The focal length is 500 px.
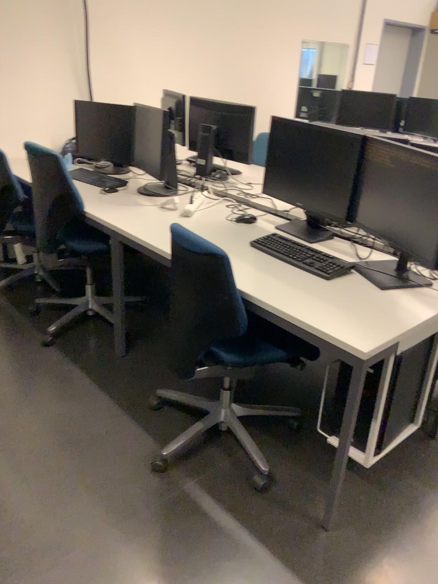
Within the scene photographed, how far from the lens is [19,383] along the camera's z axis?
2405 millimetres

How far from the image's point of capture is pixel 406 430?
1.91 metres

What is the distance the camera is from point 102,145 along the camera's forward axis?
3431 millimetres

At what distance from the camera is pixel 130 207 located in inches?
105

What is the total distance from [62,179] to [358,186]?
1.51m

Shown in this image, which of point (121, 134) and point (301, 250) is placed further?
point (121, 134)

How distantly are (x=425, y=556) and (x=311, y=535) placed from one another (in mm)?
376

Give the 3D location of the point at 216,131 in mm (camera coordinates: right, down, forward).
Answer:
(-18, -1054, 3289)

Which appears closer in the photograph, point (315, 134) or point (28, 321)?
point (315, 134)

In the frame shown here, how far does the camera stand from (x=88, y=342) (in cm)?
275

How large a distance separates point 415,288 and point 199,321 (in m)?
0.81

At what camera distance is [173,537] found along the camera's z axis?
1696 mm

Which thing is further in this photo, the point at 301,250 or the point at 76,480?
the point at 301,250

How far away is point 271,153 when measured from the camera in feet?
7.86

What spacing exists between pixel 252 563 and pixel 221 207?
1727mm

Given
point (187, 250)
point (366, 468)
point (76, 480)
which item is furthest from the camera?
point (366, 468)

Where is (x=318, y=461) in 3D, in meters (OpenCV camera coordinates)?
(0.40, 0.68, 2.04)

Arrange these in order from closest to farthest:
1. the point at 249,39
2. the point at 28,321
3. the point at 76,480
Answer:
the point at 76,480
the point at 28,321
the point at 249,39

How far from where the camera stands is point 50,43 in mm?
3410

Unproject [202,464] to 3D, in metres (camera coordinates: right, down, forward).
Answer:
(-0.07, 0.68, 2.01)

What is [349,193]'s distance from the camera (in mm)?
2096

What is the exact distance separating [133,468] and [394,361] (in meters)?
1.06

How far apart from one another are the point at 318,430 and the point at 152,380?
0.89 m
